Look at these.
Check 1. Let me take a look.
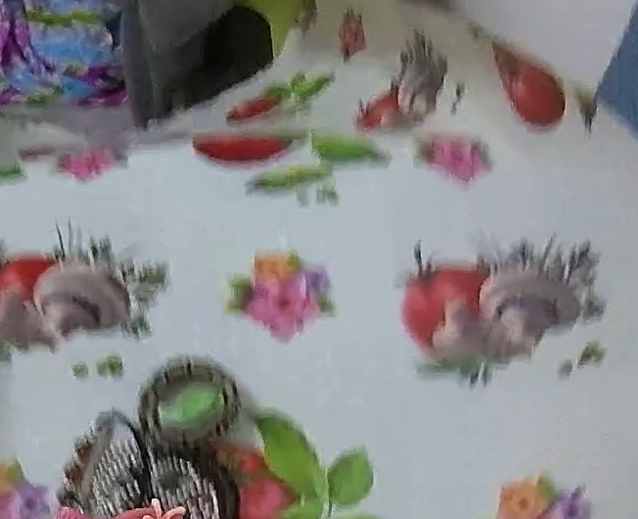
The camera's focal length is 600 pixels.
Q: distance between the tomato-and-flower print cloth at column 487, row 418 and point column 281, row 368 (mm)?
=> 104 millimetres.
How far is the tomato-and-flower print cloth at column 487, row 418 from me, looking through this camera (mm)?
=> 274 millimetres.
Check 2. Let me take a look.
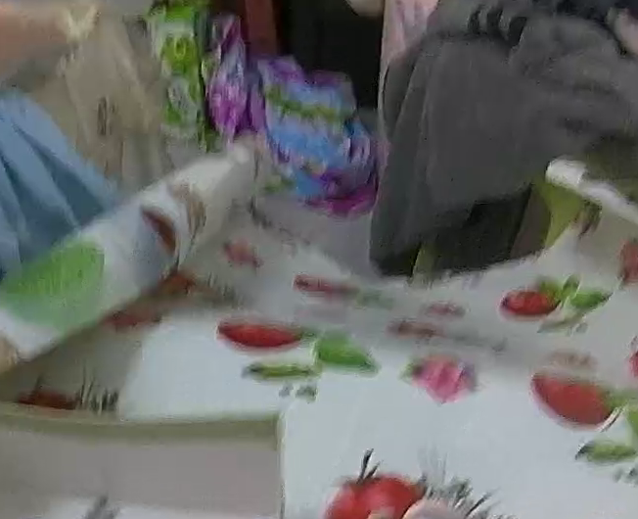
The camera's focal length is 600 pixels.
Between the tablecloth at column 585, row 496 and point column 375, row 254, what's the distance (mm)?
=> 721 millimetres.
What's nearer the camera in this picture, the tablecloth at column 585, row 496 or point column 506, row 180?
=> The tablecloth at column 585, row 496.
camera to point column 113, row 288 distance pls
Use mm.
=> 406 millimetres.
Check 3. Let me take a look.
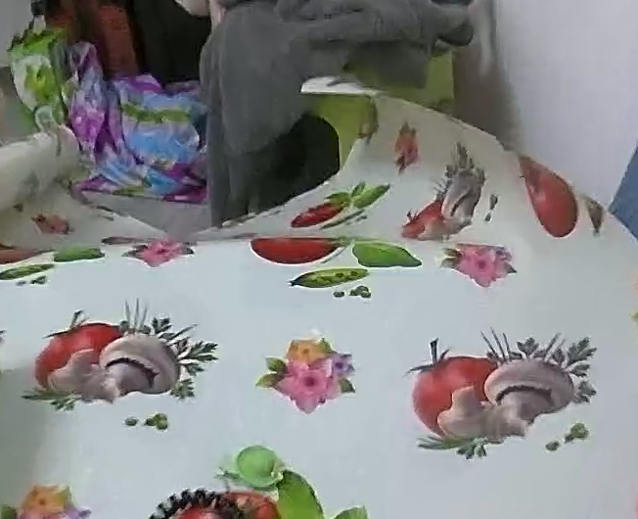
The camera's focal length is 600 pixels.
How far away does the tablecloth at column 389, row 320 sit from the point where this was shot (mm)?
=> 396 millimetres.
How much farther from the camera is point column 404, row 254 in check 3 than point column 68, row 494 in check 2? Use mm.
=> 128 millimetres.
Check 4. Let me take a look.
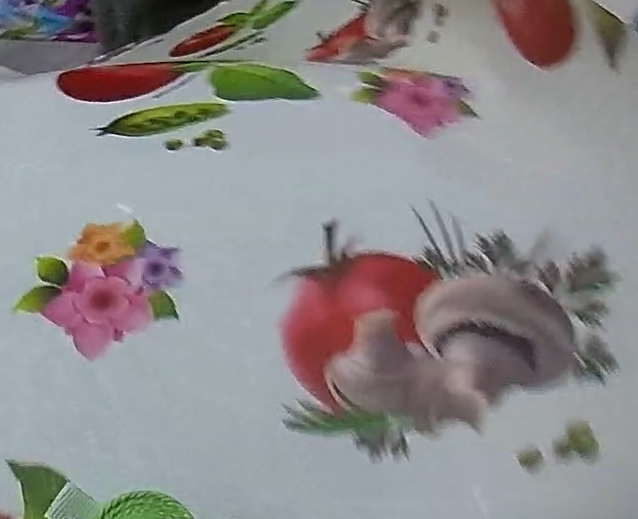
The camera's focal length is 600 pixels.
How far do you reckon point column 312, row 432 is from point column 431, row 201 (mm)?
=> 106 millimetres.
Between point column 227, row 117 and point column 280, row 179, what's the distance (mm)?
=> 41 millimetres.
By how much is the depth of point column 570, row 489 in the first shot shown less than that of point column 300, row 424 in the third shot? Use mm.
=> 95 millimetres.
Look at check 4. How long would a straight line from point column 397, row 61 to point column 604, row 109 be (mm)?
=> 150 millimetres.
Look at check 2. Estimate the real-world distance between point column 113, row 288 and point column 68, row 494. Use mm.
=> 150 millimetres.
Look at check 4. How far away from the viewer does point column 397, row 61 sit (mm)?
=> 335 millimetres.
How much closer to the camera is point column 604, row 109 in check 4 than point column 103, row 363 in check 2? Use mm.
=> 203 millimetres.
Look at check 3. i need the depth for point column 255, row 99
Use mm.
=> 771 millimetres.
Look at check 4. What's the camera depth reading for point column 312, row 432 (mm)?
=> 179 millimetres.
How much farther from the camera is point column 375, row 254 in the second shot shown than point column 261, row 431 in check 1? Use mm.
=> 785 millimetres.
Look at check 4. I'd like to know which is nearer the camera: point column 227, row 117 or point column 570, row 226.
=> Point column 570, row 226.
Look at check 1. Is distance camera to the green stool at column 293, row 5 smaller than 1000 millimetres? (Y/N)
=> Y.
